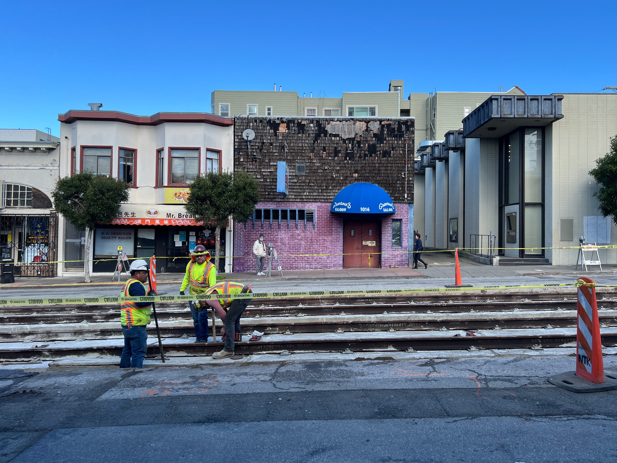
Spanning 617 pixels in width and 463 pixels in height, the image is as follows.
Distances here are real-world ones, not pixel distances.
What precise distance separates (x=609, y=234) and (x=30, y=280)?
87.3ft

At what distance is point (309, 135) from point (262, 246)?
5944 mm

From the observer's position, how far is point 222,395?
5641 millimetres

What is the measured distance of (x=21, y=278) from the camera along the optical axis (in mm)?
20200

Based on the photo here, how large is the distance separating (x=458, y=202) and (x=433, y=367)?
25122 millimetres

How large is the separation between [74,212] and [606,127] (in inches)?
948

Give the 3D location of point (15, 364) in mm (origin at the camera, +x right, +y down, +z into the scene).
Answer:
(-4791, 2168, 7323)

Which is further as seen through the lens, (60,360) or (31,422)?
(60,360)

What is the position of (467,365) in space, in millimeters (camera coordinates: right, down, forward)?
(2364, 1999, 6538)

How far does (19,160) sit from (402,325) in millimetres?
20734

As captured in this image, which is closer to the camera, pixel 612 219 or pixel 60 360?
pixel 60 360

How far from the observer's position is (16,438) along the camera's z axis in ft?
15.2

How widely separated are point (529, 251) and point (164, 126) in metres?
18.8

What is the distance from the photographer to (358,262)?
2152 cm

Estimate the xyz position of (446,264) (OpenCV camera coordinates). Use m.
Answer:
(6.91, 1.67, 21.96)

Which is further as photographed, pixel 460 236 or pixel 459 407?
pixel 460 236

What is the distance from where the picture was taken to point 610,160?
18286 millimetres

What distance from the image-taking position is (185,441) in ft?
14.6

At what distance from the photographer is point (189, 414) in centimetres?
508

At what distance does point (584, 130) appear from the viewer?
20637mm

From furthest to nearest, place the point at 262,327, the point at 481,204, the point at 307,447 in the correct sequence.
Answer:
the point at 481,204 → the point at 262,327 → the point at 307,447

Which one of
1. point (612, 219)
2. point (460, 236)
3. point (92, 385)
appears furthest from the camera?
point (460, 236)

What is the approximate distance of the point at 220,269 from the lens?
2069 cm
